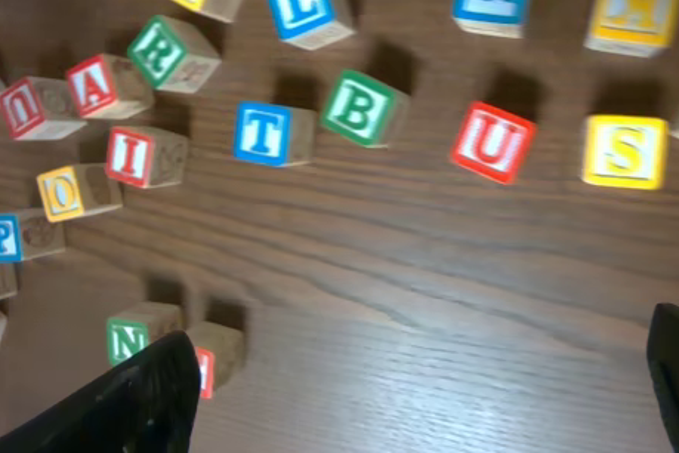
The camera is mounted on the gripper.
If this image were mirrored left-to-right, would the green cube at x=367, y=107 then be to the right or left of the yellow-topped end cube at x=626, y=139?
right
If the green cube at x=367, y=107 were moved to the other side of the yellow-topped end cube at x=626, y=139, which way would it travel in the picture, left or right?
right
